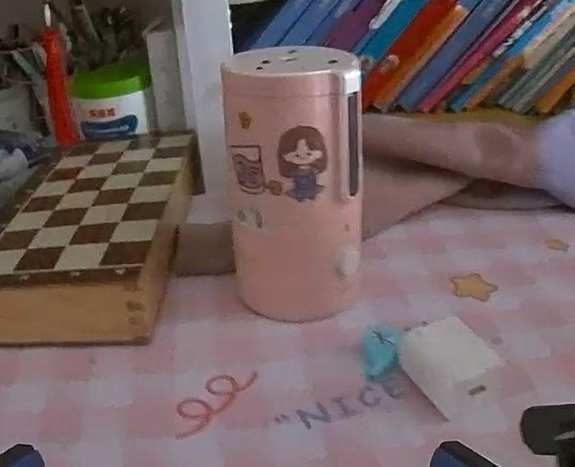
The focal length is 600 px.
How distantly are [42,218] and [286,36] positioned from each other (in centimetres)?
31.1

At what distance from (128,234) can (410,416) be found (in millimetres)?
220

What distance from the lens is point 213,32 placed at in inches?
19.66

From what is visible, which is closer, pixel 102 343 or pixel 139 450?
pixel 139 450

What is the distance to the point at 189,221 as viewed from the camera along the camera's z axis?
502 millimetres

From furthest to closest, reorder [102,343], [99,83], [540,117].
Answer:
[540,117]
[99,83]
[102,343]

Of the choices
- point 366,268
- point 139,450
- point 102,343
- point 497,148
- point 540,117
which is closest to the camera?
point 139,450

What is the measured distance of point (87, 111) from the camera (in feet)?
1.935

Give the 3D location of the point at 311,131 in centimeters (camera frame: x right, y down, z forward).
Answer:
(1.4, -5.6, 32.9)

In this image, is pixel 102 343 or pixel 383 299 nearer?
pixel 102 343

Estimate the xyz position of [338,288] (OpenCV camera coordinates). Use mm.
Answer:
(33, 35, 384)

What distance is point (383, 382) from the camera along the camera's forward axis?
0.337 meters

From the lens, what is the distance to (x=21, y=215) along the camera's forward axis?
442 millimetres

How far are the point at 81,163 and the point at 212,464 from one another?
13.64 inches

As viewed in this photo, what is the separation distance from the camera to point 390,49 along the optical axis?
60.7 cm

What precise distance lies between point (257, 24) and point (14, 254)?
350 mm

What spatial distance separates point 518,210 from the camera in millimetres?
521

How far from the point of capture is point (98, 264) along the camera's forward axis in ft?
1.202

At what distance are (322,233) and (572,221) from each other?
0.920 ft

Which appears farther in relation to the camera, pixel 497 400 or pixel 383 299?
pixel 383 299

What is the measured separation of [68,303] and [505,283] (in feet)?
1.001

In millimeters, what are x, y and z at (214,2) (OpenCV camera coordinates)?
(-59, -199, 487)

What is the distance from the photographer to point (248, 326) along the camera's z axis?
0.387 metres
